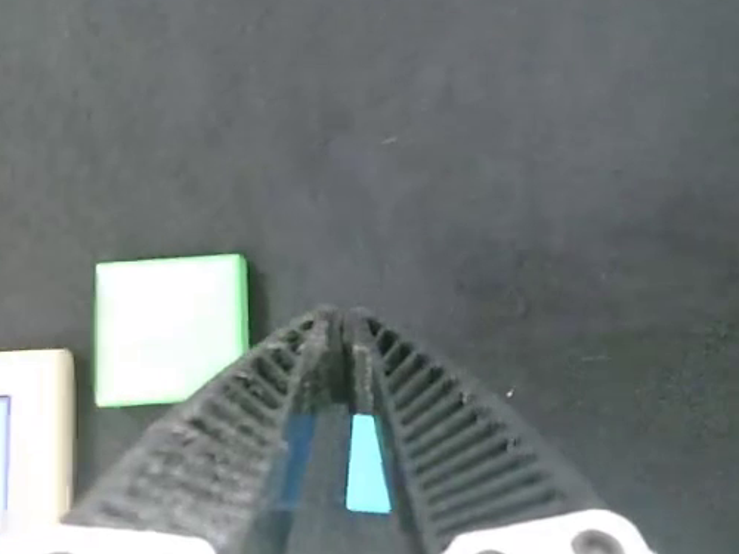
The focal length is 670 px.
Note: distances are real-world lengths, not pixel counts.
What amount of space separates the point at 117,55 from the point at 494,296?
12.1 centimetres

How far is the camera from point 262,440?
95mm

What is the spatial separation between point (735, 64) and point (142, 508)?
0.596 ft

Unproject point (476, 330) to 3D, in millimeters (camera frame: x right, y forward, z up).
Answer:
(28, 173, -14)

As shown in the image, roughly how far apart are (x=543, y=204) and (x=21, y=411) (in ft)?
0.461

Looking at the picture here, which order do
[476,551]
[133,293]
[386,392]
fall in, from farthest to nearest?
[133,293], [386,392], [476,551]

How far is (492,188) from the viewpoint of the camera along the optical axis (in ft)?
0.582

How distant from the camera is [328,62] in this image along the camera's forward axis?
182 mm

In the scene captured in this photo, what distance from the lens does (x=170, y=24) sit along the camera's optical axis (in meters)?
0.184

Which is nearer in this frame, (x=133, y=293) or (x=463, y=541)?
(x=463, y=541)

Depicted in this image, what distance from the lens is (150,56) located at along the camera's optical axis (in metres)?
0.183

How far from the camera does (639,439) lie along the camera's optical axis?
0.557 ft

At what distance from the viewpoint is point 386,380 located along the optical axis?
0.110 meters

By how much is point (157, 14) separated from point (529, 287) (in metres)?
0.126

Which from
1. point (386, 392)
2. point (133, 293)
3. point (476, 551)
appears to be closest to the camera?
point (476, 551)

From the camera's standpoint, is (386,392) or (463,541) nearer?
(463,541)

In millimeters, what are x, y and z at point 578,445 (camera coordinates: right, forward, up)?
(52, 170, -42)

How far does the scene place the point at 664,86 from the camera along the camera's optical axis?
7.06 inches

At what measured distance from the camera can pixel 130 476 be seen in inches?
3.45

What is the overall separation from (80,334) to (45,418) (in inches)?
0.85

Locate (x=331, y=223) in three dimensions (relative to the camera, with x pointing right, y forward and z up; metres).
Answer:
(-0.010, 0.177, 0.014)

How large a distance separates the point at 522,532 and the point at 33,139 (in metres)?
0.163

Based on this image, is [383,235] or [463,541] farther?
[383,235]
